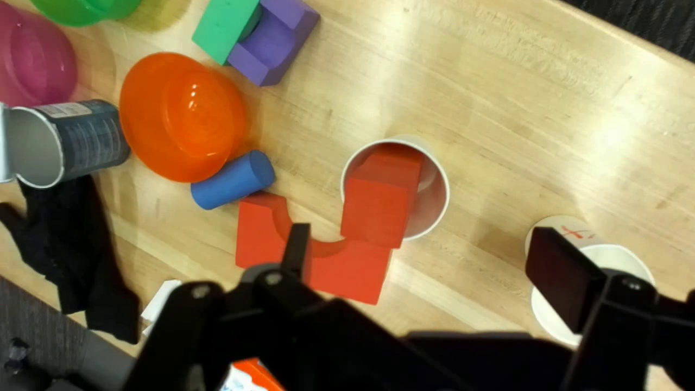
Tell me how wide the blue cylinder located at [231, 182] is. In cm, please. 3.4 cm
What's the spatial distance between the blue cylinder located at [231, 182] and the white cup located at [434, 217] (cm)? 19.5 cm
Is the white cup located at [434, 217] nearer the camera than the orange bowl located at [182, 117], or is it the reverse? The white cup
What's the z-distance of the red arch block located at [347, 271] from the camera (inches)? 14.9 in
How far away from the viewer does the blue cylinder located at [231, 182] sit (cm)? 37.7 cm
